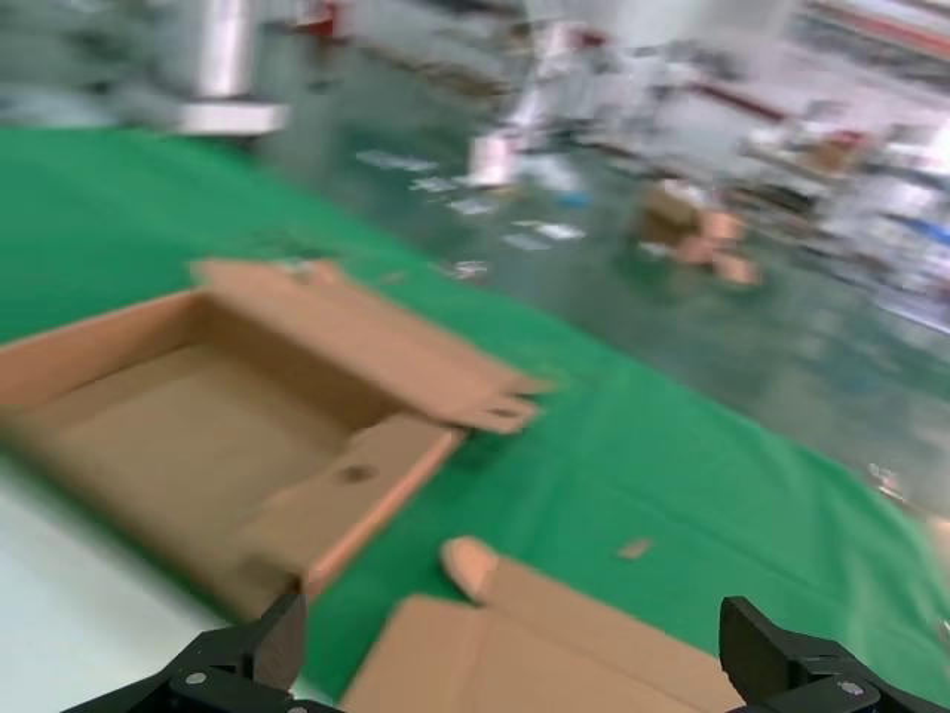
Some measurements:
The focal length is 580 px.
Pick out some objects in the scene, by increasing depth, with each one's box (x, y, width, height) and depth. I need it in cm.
1. flattened brown cardboard: [343, 538, 399, 175], 35.4 cm
2. open cardboard box: [0, 261, 543, 355], 44.1 cm
3. small cardboard scrap: [618, 539, 35, 21], 47.3 cm
4. brown cardboard box: [634, 181, 67, 67], 401.4 cm
5. small cardboard scrap: [675, 235, 42, 31], 403.5 cm
6. small cardboard scrap: [712, 254, 49, 33], 431.6 cm

